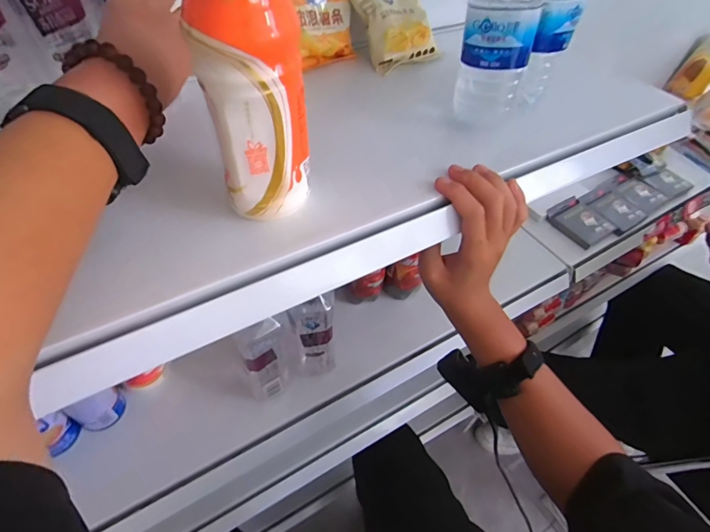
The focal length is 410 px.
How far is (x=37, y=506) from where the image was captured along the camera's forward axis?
0.510ft

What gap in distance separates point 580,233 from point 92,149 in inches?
29.95

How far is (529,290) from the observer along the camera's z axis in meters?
0.769

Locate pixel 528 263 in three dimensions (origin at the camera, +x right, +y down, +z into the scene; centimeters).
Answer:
(32.3, -0.4, 76.0)

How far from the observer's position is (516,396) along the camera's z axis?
1.326 feet

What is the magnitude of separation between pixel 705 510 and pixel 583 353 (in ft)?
2.391

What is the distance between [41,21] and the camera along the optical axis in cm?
32.6

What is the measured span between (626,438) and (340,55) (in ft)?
2.943

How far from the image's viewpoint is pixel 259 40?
0.236 metres

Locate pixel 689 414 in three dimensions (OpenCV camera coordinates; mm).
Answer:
(622, 276, 758)

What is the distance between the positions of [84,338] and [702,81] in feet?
4.605

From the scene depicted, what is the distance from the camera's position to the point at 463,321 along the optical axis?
0.412m

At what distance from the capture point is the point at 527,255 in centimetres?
76.0

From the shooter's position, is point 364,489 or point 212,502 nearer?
point 212,502

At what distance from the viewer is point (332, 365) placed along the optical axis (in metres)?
0.532

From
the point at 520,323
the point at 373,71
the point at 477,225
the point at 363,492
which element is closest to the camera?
the point at 477,225

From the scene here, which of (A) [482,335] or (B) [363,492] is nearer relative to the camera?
(A) [482,335]

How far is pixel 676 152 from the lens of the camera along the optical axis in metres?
0.930

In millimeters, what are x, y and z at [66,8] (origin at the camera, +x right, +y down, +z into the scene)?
(-233, -208, 330)

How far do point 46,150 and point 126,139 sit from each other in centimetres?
5.2

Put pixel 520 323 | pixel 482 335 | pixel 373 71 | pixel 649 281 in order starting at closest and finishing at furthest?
pixel 482 335, pixel 373 71, pixel 520 323, pixel 649 281

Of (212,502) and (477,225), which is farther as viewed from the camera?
(212,502)

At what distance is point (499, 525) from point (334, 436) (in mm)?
724
